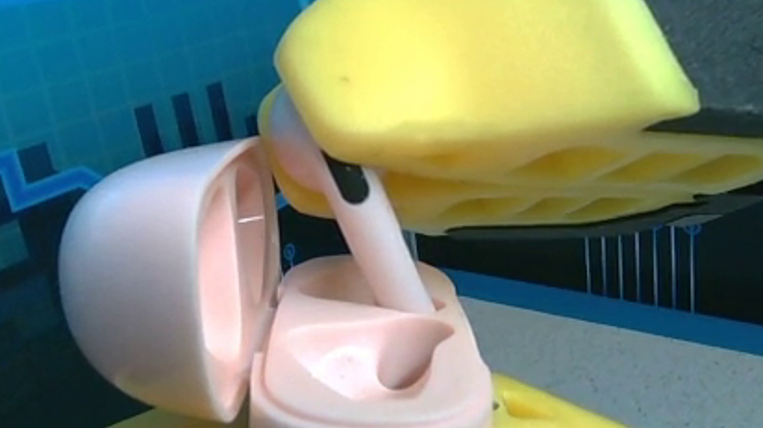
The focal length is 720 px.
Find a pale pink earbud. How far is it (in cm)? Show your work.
Pixel: (354, 191)
Opposite edges: (276, 96), (430, 312)
Size in the image = √((430 - 276)² + (312 - 96)²) = 265 px
Actual size ≈ 2.9 cm
Distance = focal length · actual size / size in the image = 720 · 2.9 / 265 = 7.9 cm
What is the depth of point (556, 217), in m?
0.11
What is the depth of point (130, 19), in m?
0.65
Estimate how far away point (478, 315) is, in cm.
79.0
